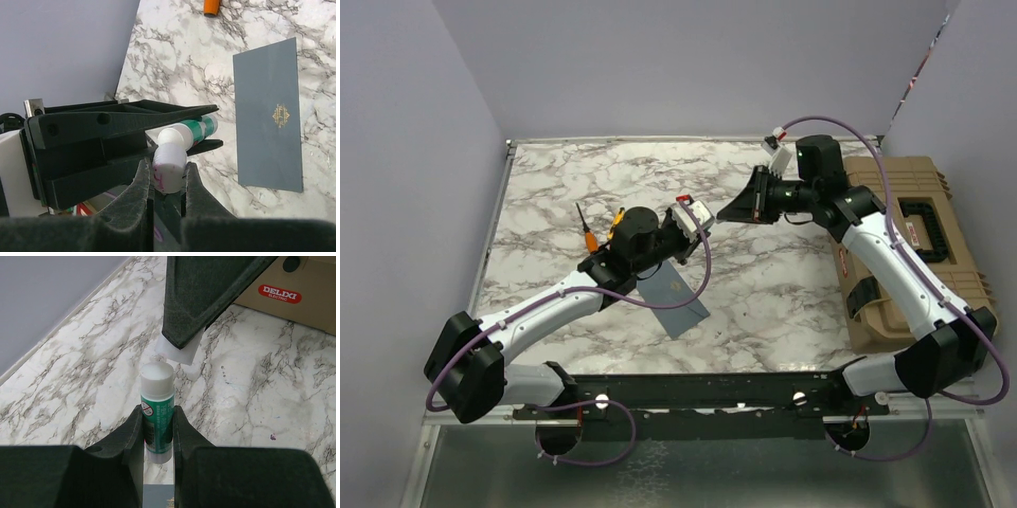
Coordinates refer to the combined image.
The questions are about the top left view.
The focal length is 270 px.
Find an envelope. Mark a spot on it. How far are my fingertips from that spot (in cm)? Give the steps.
Where the fingertips would meet: at (175, 167), depth ~ 14.9 cm
Envelope: at (271, 116), depth ~ 41.0 cm
Forward = object depth - fingertip depth = 41.0 - 14.9 = 26.1 cm
Right of the fingertips ~ 13.6 cm
Down from the fingertips ~ -4.3 cm
Total distance = sqrt(forward**2 + right**2 + down**2) = sqrt(26.1**2 + 13.6**2 + (-4.3)**2) = 29.7 cm
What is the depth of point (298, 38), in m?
0.376
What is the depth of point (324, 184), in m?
0.355
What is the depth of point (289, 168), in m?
0.390
